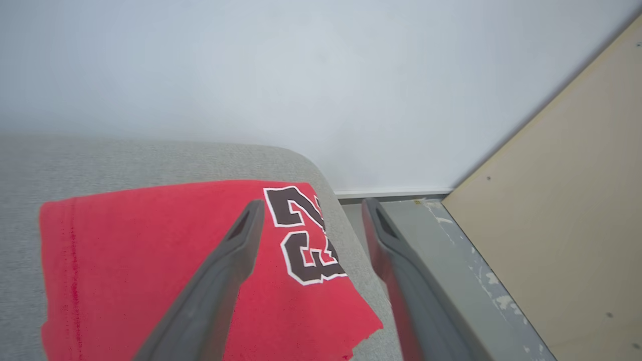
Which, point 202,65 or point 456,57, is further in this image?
point 456,57

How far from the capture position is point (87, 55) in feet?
0.970

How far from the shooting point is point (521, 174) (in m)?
0.734

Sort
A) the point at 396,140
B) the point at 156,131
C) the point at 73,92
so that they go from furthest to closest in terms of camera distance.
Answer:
the point at 396,140 > the point at 156,131 > the point at 73,92

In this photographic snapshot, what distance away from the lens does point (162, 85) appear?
0.351 metres

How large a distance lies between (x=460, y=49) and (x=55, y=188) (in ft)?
2.026

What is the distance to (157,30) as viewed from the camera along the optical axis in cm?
30.3

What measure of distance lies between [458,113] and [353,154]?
0.267 m

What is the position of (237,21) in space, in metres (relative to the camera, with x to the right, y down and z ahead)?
(-0.110, -0.236, 0.322)

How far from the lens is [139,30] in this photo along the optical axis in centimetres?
29.7

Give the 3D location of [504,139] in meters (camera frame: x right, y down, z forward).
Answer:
(0.560, -0.185, 0.737)

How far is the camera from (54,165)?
231 millimetres

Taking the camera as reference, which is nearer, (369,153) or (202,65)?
(202,65)

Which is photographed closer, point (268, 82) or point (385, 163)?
point (268, 82)

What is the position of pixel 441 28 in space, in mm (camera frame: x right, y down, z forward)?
(205, -291, 411)

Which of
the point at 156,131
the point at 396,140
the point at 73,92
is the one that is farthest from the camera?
the point at 396,140

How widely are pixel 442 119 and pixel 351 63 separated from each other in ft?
0.948

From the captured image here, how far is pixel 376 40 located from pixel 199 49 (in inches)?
10.53

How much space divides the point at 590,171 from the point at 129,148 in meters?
0.944

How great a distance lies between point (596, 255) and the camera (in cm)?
60.6

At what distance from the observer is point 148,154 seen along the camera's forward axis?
282 mm

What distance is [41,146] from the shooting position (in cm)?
24.3

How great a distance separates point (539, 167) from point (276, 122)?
75.2 centimetres
